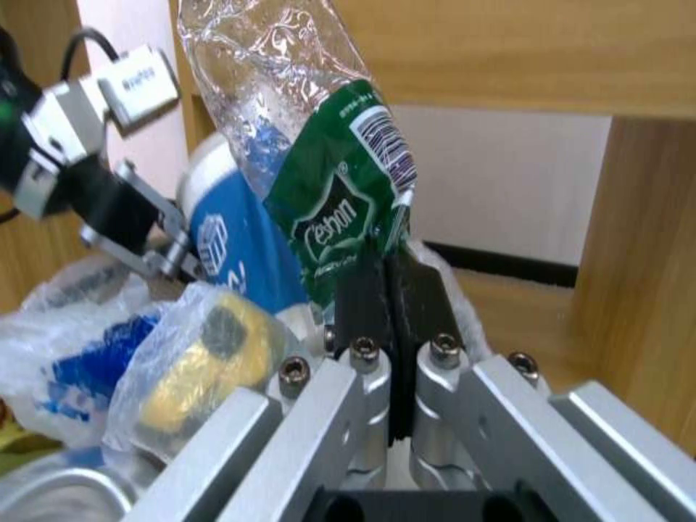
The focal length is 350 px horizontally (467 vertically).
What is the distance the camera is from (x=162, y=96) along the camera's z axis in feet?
0.692

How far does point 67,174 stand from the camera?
0.184 metres

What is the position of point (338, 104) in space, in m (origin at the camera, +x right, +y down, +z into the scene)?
(-0.003, -0.040, 0.120)

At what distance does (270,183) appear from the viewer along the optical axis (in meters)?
0.129

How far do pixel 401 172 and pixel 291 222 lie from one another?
1.69 inches

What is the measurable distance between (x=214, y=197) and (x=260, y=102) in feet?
0.268

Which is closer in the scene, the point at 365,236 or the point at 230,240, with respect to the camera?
the point at 365,236

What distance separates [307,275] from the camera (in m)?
0.140

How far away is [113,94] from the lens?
204 millimetres

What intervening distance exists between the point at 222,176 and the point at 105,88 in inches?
3.21

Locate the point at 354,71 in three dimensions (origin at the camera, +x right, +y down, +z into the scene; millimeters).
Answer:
(2, -52, 130)

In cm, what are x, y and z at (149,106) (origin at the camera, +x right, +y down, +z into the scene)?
(-11.9, -6.9, 21.0)

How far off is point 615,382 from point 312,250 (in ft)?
1.834

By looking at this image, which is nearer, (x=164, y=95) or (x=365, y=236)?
(x=365, y=236)

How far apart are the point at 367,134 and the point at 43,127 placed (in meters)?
0.179

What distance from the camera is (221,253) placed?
7.40 inches

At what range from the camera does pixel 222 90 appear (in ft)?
0.443

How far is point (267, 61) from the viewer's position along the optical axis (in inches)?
5.14

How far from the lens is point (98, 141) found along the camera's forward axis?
19.4 cm

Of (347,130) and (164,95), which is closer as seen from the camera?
(347,130)

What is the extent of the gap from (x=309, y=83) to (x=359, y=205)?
0.037m
